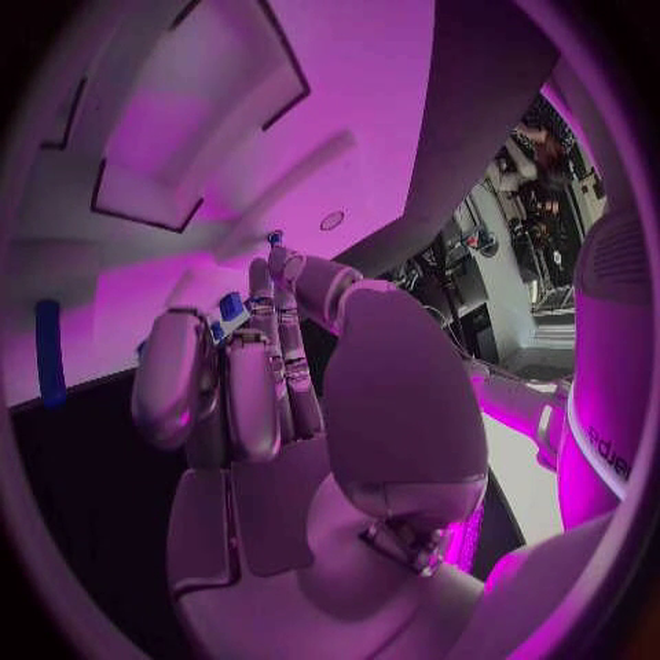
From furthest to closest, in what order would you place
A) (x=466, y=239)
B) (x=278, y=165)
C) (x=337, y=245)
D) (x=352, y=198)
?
(x=466, y=239), (x=337, y=245), (x=352, y=198), (x=278, y=165)

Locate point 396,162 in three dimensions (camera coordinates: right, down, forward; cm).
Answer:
(5.6, -10.5, 11.8)

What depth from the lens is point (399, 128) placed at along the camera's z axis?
0.086 metres

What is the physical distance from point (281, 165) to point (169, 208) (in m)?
0.058

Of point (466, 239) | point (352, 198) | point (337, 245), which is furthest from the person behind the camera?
point (466, 239)

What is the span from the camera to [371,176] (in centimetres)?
12.3

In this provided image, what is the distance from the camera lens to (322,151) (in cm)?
8.4

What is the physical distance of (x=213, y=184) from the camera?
6.9cm

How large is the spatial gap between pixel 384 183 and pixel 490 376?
19.39 inches

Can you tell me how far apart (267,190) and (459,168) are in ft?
0.736

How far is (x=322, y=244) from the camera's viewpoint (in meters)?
0.188

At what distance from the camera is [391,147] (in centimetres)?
10.1

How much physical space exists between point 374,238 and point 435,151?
149 millimetres

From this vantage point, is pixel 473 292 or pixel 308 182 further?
pixel 473 292

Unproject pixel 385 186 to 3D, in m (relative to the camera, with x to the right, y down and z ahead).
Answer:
(0.055, -0.103, 0.143)

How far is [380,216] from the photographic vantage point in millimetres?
198

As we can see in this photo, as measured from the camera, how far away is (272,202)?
9.9 centimetres

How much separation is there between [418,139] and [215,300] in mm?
212

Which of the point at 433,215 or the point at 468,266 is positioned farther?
the point at 468,266

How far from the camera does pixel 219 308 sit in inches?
7.26

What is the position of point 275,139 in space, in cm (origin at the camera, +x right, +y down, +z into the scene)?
(-2.3, -6.9, 6.6)

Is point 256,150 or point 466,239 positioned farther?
point 466,239

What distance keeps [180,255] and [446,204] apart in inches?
14.37
